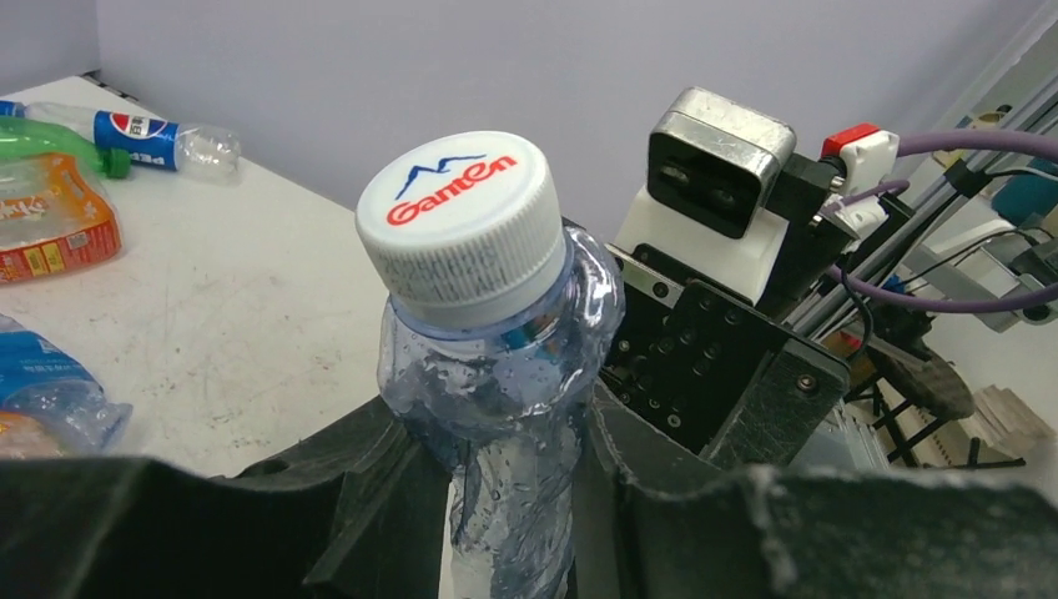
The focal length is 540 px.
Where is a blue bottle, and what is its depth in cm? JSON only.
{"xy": [504, 306], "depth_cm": 8.7}
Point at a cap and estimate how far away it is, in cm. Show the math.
Position in the image: (457, 209)
Edges: (373, 262), (557, 201)
Span in pixels = √((557 − 373)² + (262 − 201)²) = 194 px
True span ≈ 3.0 cm
Depth = focal length × true span / span in pixels = 540 × 3.0 / 194 = 8.4 cm
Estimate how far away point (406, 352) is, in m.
0.095
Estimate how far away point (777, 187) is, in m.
0.179
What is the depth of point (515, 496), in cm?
11.6
